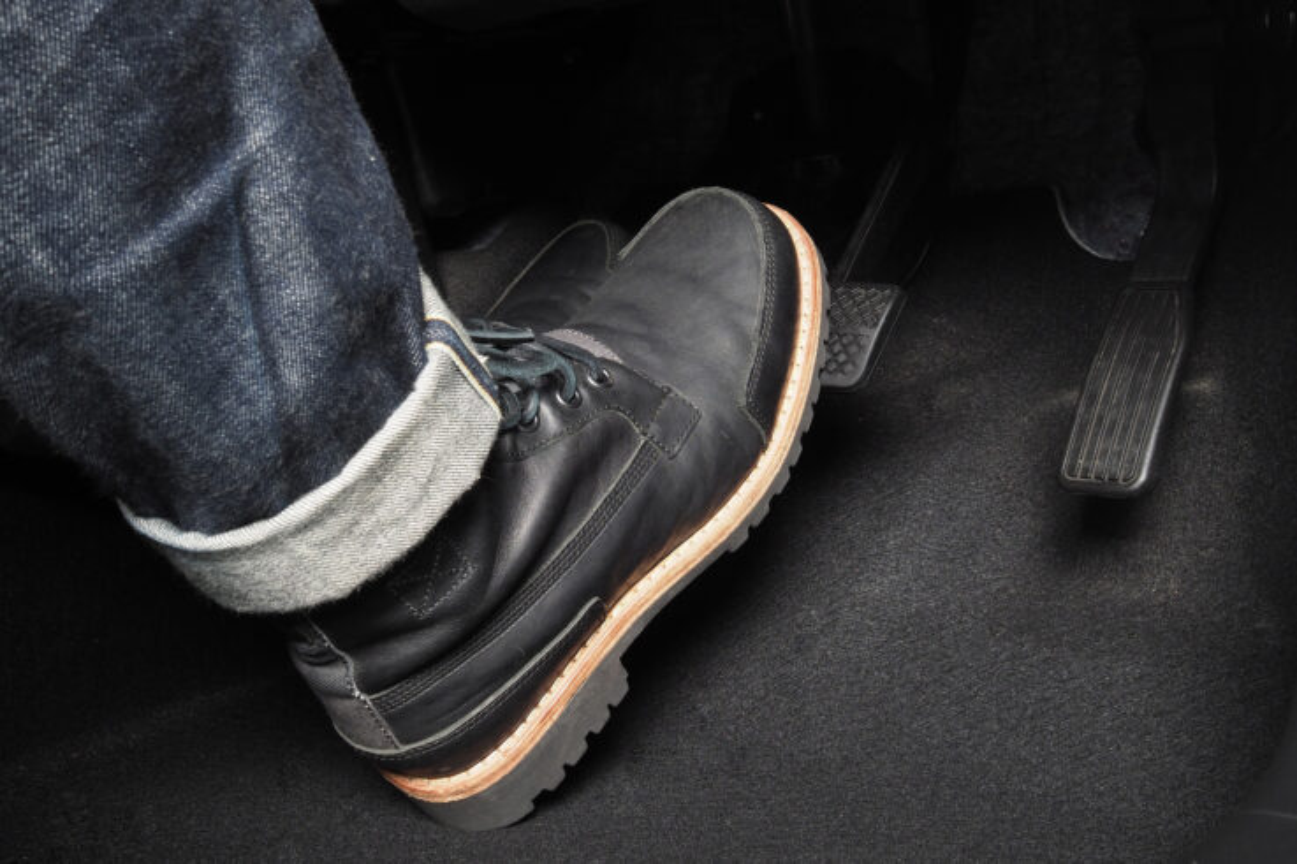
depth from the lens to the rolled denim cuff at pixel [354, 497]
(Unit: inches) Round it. 25 inches
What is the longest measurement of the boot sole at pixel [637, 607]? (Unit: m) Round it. 0.29 metres
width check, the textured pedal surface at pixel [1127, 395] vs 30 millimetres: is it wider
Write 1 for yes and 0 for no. 1
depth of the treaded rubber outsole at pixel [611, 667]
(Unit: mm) 762 millimetres
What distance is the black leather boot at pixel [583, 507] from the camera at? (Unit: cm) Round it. 74 centimetres
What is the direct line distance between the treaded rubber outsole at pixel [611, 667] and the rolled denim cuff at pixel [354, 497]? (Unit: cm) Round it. 18 centimetres
